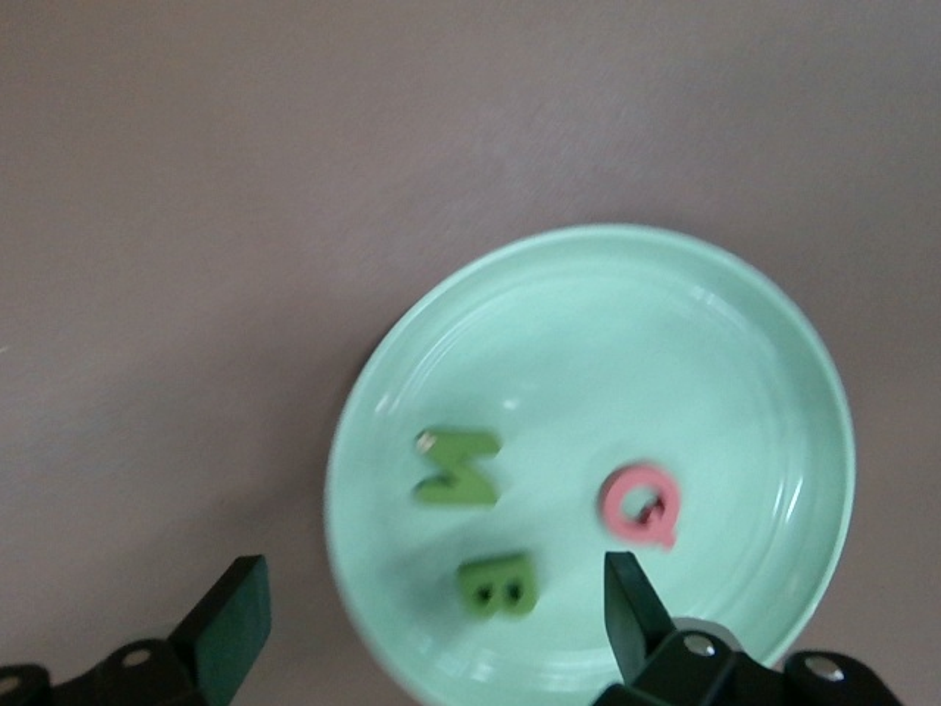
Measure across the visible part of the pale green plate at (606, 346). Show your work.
Physical size ≈ 19.6 cm
Opposite edges: (327, 525), (846, 404)
Size in pixels = √((846 − 327)² + (525 − 404)²) = 533 px
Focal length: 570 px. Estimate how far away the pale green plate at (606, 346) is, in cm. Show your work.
Depth = focal length × physical size ÷ size in pixels = 570 × 19.6 ÷ 533 = 21.0 cm
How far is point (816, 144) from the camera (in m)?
0.225
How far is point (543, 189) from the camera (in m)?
0.219
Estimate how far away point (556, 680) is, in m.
0.233
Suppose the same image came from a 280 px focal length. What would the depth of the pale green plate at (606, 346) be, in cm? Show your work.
Depth = focal length × physical size ÷ size in pixels = 280 × 19.6 ÷ 533 = 10.3 cm
